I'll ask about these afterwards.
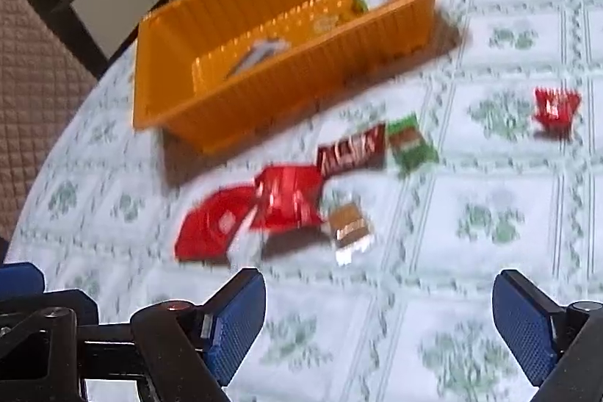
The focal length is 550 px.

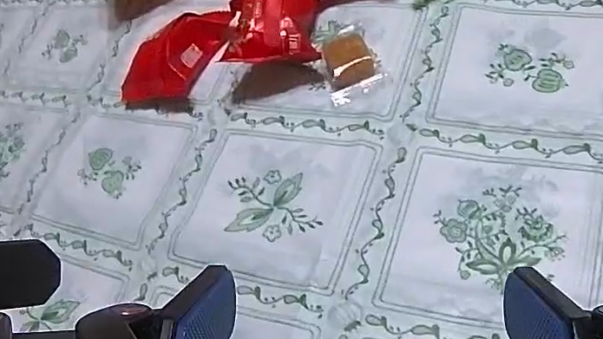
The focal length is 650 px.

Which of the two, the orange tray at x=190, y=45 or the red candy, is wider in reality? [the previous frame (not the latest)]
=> the orange tray
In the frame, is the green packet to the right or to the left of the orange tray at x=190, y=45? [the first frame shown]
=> right
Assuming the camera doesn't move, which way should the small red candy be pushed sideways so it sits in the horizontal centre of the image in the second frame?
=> right
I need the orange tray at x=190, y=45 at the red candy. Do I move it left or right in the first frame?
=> right
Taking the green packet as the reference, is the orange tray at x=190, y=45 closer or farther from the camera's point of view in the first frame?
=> farther
